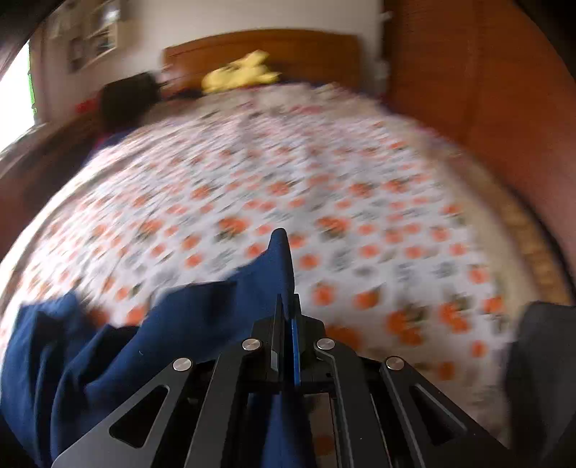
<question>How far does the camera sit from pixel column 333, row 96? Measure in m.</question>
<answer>It's 1.030 meters away.</answer>
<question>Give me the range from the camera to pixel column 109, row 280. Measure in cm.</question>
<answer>Pixel column 109, row 280 sits about 22.8 centimeters away.</answer>
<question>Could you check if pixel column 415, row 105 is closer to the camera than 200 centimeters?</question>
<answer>yes</answer>
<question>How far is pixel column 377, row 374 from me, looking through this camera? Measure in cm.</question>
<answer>Depth: 6.3 centimeters.</answer>
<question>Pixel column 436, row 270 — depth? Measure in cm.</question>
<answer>Its depth is about 22.8 centimeters.</answer>
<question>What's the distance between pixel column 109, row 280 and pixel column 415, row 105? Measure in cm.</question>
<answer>They're about 127.3 centimeters apart.</answer>
